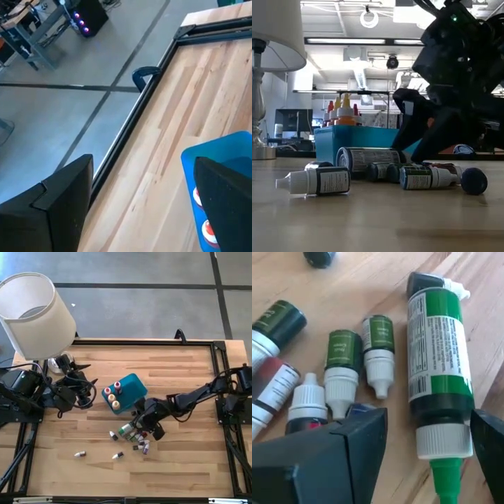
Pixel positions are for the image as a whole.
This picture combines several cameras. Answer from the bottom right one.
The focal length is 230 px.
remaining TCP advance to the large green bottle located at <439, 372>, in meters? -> Around 0.011m.
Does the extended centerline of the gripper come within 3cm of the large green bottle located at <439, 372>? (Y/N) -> Y.
